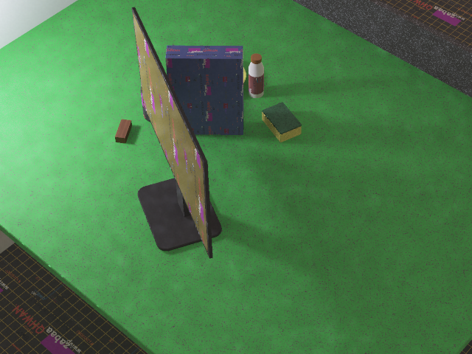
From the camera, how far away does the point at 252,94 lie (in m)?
2.712

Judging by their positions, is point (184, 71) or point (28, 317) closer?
point (184, 71)

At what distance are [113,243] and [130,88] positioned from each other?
0.558 meters

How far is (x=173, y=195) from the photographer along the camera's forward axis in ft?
8.104

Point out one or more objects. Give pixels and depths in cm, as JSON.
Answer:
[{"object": "bottle", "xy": [256, 77], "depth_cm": 265.7}, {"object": "box", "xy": [209, 86], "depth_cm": 248.9}]

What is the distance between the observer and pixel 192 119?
2581 millimetres

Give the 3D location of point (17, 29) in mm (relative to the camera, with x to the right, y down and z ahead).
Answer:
(-663, -446, 2889)

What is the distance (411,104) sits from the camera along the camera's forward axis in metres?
2.694

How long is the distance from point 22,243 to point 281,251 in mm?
648

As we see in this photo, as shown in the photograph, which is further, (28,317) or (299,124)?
(28,317)

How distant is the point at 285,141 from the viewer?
8.545 feet

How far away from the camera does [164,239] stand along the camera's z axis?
2.377 metres

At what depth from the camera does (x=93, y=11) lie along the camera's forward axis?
2.986m

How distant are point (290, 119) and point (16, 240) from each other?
0.800m

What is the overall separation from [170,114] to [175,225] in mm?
371

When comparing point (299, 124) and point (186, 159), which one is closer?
point (186, 159)

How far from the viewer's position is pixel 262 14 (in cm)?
296.5

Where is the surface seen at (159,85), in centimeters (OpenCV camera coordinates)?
(-17.5, -20.8, 218.0)
